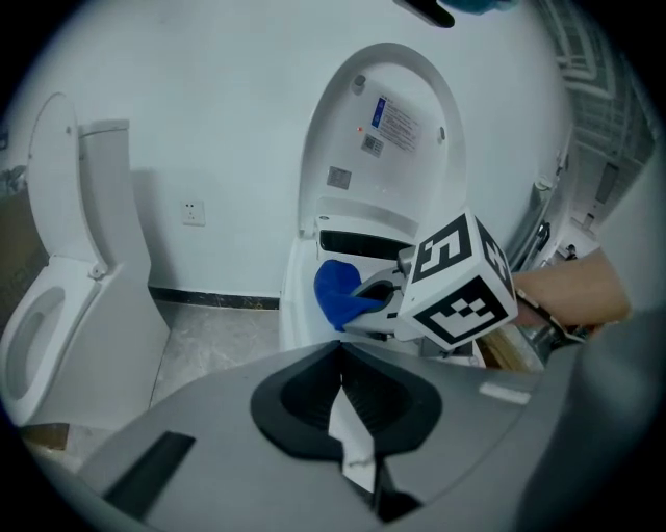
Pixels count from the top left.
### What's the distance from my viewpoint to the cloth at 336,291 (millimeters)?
221mm.

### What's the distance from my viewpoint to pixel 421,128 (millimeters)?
306mm.

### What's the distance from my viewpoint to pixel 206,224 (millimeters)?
422mm.

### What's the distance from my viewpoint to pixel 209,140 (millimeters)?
288mm.

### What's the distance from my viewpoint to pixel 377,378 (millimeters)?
66mm.

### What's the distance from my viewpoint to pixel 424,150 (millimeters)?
334mm.

